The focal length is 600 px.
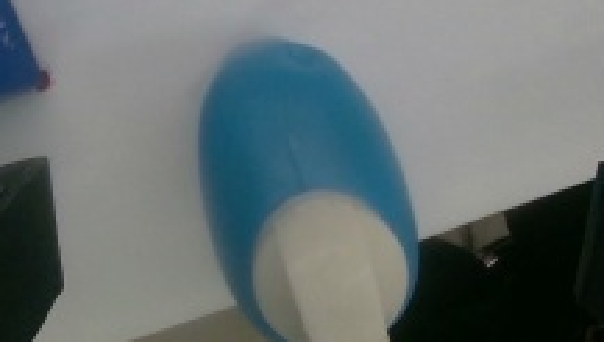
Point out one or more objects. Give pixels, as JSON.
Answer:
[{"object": "bottle", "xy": [299, 168]}]

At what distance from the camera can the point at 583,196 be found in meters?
0.53

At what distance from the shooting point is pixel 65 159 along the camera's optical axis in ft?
1.01

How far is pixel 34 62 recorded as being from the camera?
0.950ft

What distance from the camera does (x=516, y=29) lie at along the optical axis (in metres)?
0.32

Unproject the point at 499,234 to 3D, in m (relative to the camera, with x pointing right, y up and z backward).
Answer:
(0.180, -0.058, -0.572)

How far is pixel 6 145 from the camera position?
30.1 cm

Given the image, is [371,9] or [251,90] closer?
[251,90]

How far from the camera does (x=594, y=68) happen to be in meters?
0.33

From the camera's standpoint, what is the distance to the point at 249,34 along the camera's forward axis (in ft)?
1.00

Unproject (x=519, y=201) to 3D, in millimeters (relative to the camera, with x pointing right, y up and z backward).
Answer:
(119, -16, -343)

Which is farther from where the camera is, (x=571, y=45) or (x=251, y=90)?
(x=571, y=45)

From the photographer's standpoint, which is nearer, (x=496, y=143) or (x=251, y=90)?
(x=251, y=90)

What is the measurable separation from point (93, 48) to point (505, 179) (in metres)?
0.23

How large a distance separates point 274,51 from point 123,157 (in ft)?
0.32

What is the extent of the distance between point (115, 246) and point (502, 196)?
21.3cm

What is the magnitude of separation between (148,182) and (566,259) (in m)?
0.39

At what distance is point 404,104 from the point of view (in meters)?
0.32
